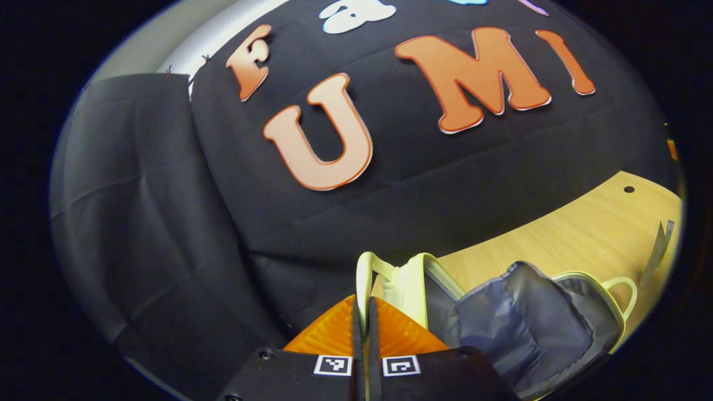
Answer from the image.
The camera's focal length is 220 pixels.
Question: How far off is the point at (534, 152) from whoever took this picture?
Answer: 41.6 centimeters, roughly.

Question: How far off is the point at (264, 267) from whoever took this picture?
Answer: 72.1 centimeters, roughly.

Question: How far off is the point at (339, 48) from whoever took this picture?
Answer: 43.1 centimeters, roughly.

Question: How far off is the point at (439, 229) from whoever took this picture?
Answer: 57.4 centimeters, roughly.

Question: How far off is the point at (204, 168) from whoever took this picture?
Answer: 62.9 centimeters, roughly.

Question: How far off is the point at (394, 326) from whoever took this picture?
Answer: 9.3 centimeters, roughly.

